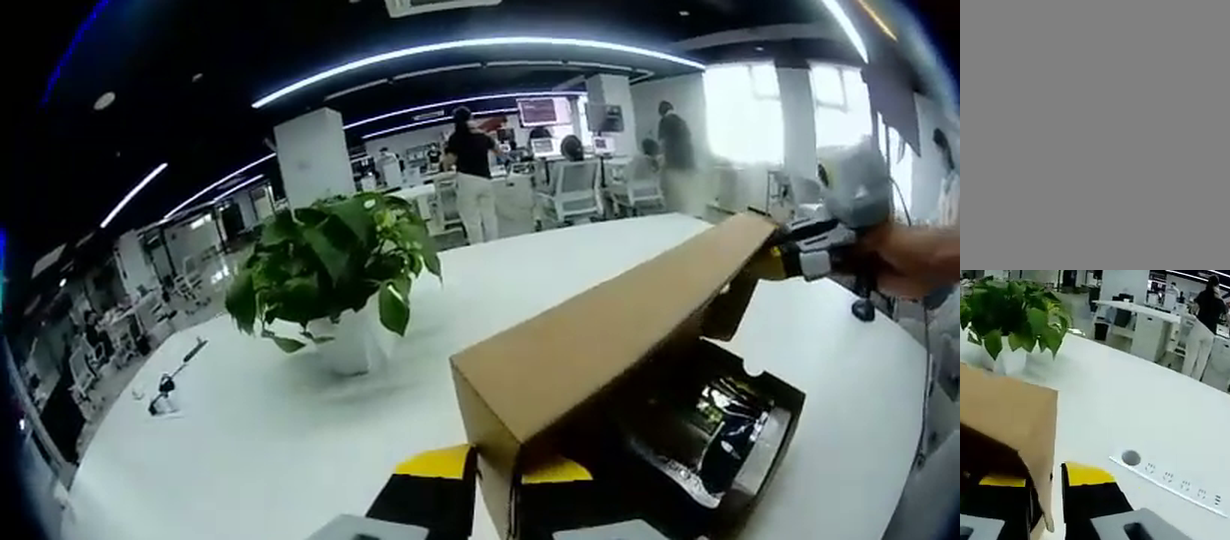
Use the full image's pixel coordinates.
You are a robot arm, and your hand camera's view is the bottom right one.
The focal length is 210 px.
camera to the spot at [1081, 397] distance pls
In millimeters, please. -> about 561 mm
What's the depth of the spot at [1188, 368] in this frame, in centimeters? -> about 244.0 cm
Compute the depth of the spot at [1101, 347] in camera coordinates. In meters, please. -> about 0.958 m
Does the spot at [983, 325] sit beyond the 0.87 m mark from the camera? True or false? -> false
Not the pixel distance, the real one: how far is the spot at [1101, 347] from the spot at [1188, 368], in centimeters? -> about 190.1 cm
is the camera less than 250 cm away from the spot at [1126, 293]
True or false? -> false
